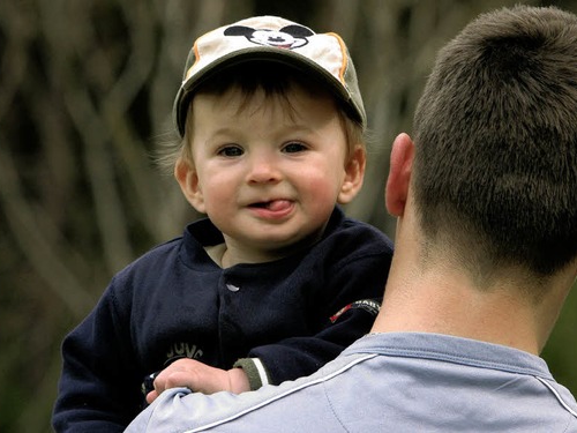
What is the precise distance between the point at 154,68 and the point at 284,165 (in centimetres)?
1422

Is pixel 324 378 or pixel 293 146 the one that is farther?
pixel 293 146

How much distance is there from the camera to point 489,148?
425cm

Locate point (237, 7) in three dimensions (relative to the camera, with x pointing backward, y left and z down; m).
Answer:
(-18.30, 0.36, -1.48)

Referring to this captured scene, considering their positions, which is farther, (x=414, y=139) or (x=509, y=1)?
(x=509, y=1)

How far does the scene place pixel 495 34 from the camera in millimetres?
4444

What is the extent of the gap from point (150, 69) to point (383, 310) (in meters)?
14.9

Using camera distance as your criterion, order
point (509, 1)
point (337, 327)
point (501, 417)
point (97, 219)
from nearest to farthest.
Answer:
point (501, 417) < point (337, 327) < point (509, 1) < point (97, 219)

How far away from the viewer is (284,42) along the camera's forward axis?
5177 mm

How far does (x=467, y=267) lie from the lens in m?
4.25

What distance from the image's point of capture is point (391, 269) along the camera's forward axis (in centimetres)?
447

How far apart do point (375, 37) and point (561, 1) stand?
2723mm

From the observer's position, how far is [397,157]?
14.7 feet

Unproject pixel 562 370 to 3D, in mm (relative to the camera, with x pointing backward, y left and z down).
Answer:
(-17284, -1840, 1030)

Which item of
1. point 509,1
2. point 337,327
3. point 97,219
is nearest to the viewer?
point 337,327

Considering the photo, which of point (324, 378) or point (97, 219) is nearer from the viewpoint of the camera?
point (324, 378)

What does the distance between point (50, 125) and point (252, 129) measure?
17738mm

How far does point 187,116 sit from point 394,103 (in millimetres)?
12357

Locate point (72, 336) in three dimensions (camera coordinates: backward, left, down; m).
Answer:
(-5.65, 0.47, 0.26)

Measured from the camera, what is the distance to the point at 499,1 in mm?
18146

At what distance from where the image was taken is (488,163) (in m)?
4.24

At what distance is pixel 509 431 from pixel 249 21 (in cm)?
166

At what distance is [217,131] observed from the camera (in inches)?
204
